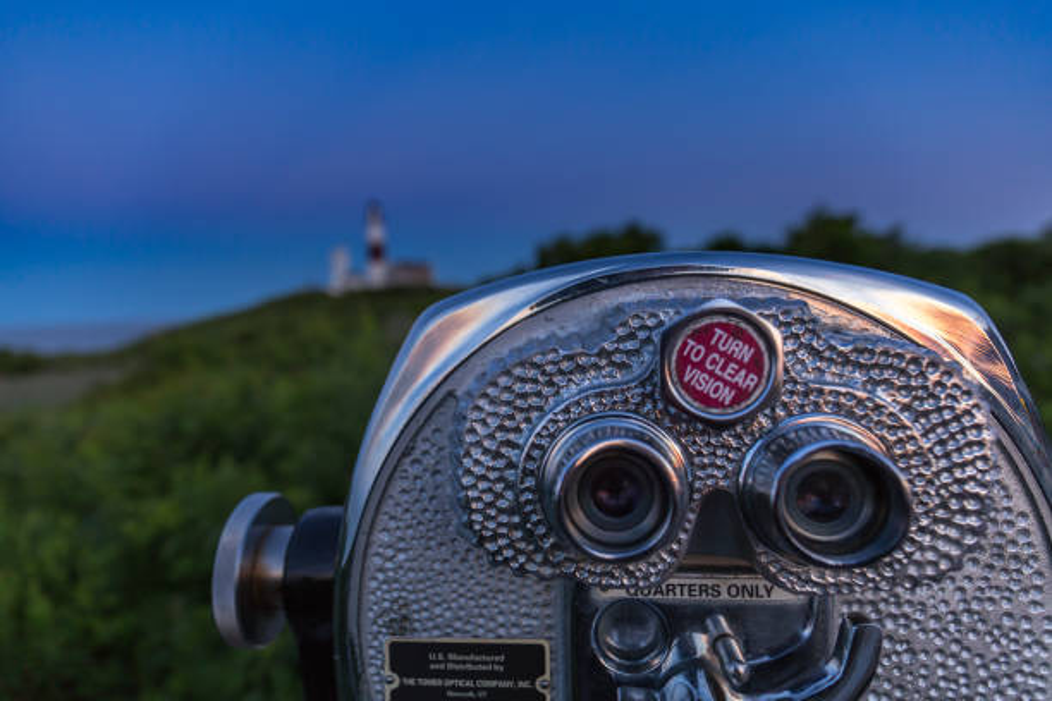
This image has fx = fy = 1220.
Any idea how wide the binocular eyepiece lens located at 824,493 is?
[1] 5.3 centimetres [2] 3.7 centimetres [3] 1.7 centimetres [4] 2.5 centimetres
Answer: 1
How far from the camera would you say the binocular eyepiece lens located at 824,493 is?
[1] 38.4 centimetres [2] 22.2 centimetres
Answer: 1
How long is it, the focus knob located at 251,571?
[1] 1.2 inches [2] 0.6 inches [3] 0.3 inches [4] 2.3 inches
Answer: 4
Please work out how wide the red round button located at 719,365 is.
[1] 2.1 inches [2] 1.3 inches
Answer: 2
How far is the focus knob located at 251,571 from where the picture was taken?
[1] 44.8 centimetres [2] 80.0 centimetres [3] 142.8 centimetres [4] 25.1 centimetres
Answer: 1
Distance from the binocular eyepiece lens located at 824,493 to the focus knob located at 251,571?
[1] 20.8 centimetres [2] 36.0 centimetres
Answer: 1
